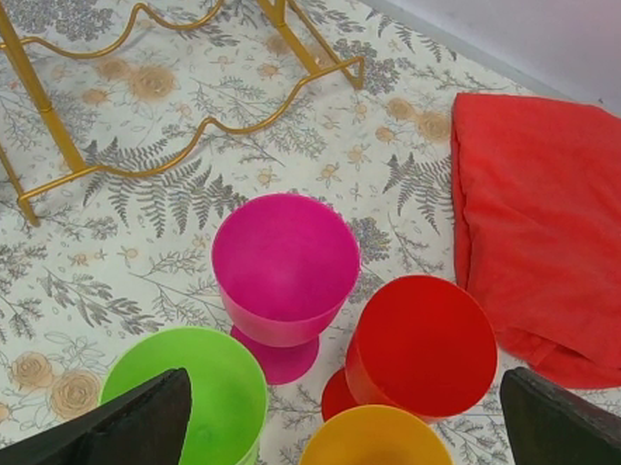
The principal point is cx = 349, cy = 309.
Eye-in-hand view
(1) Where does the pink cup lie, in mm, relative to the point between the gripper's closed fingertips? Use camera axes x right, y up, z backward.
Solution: (-42, 56, -224)
